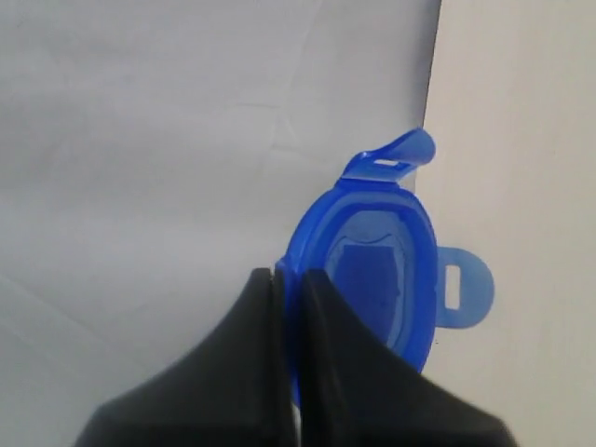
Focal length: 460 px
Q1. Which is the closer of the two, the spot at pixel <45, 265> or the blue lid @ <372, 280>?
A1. the blue lid @ <372, 280>

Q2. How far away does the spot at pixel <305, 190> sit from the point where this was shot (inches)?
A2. 18.4 inches

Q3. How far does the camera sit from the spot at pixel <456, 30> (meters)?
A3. 0.531 meters

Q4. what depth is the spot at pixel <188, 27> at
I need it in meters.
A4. 0.425 meters

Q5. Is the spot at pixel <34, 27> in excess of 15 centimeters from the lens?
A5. yep

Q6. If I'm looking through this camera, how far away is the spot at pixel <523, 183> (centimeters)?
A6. 40.4 centimeters

